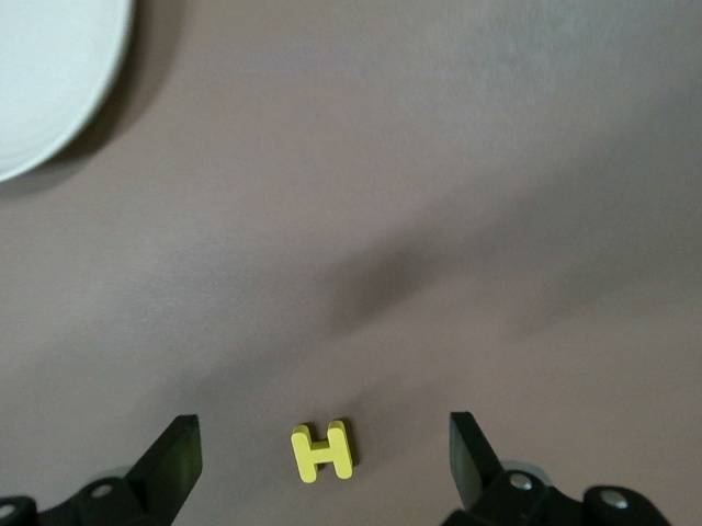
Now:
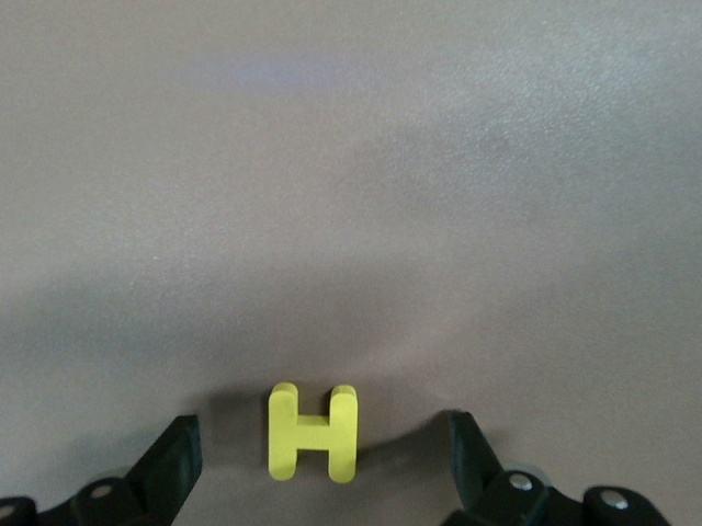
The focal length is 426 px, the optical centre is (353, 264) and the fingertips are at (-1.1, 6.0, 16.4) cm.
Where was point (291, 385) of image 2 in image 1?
[304, 426]
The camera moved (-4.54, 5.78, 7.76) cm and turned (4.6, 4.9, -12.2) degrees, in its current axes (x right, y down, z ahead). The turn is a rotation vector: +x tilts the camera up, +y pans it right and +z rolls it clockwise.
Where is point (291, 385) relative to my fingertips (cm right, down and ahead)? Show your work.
Same point in image 1: (304, 426)
Lens distortion: small
With the camera's turn undone = (304, 426) rotated by (-4.6, -4.9, 12.2) degrees = (226, 451)
Disparity in y = 451 - 385 = 66 px
Pixels from centre = 451 - 264 = 187 px
Depth = (focal length * move down - pixels from centre * move ahead) / disparity = (426 * 5.78 - 187 * 7.76) / 66 = (2462.28 - 1451.12) / 66 = 1011.16 / 66 = 15.3 cm
Right of the camera = (x - centre x) * depth / focal length = (291 - 353) * 15.3 / 426 = -2.2 cm
Down from the camera = (y - centre y) * depth / focal length = (385 - 264) * 15.3 / 426 = 4.3 cm
Offset = (right, down, depth) - fingertips = (-2.2, 4.3, 15.3) - (-1.1, 6.0, 16.4) = (-1.1, -1.7, -1.1) cm
Would closing now pinch that exact spot? maybe
